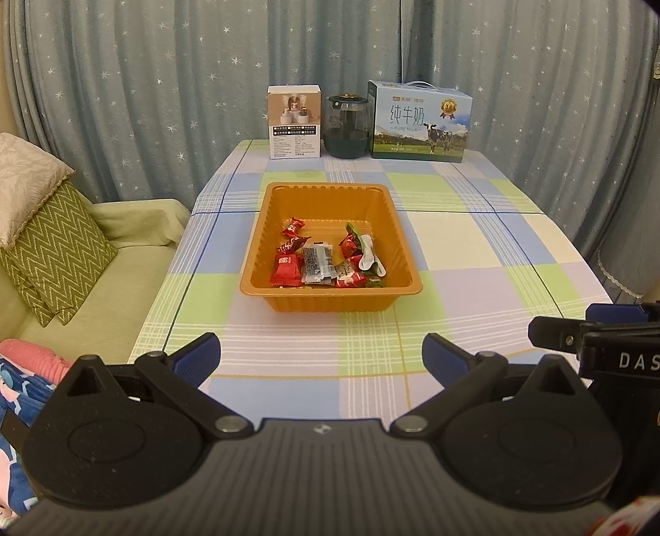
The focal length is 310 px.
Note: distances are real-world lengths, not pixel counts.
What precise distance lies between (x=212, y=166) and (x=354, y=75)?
1.933 feet

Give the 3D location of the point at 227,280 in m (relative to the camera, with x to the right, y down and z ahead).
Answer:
(-0.142, 0.029, 0.447)

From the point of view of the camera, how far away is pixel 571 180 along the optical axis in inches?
39.55

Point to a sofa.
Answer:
[123, 264]

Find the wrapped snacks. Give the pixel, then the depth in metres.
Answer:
[325,262], 0.441 metres

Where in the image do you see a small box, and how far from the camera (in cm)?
(294, 122), 72.5 cm

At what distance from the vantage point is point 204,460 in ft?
0.154

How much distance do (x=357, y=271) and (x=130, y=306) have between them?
2.481ft

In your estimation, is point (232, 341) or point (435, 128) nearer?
point (232, 341)

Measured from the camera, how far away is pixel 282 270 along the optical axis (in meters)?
0.428

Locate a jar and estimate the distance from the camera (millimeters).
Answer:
(346,128), 742 millimeters

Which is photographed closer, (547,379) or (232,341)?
(547,379)

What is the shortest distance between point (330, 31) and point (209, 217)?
722mm

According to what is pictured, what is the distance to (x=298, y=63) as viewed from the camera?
80.4cm

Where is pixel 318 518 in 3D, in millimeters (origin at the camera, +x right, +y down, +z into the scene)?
(-1, 41, 36)

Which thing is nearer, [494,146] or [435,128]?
[435,128]

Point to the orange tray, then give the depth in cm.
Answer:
[264,264], 41.4 cm

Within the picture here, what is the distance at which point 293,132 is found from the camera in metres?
0.744

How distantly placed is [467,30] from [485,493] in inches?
43.90

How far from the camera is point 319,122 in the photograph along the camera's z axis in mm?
734

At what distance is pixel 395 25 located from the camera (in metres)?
0.675

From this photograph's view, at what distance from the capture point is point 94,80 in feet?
2.414

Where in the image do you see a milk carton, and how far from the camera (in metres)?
(420,121), 0.731 metres
